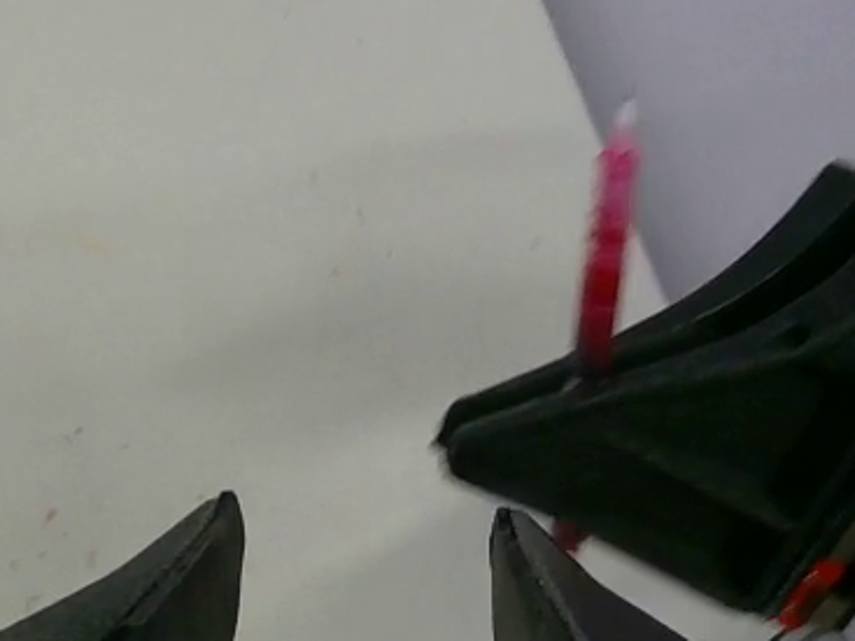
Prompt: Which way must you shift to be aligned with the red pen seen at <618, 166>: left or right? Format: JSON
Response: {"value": "right"}

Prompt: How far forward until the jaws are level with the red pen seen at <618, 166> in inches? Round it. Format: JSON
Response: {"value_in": 3}

